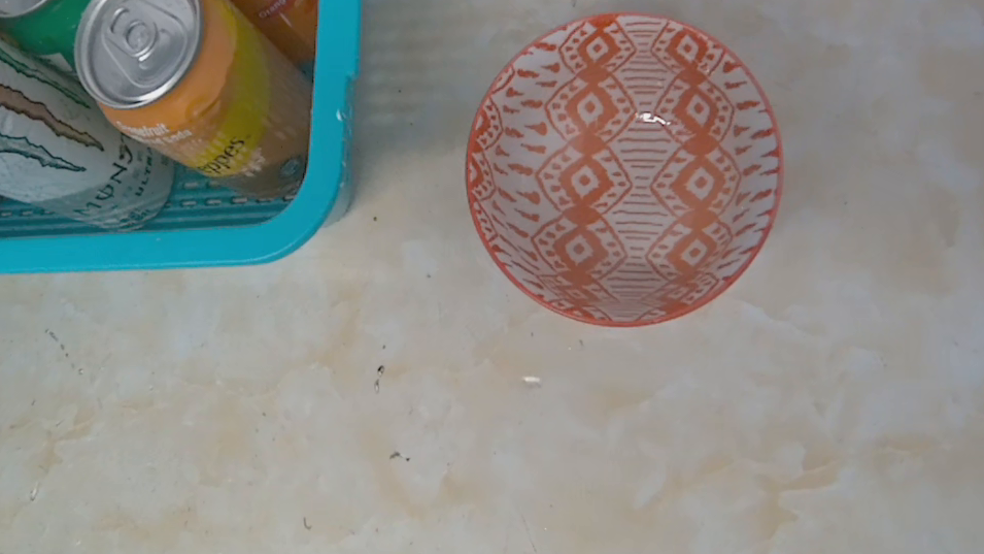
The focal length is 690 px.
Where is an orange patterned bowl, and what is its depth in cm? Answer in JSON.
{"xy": [624, 131], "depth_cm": 30.2}
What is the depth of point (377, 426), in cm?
32.0
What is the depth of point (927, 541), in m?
0.257
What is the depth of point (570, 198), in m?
0.306
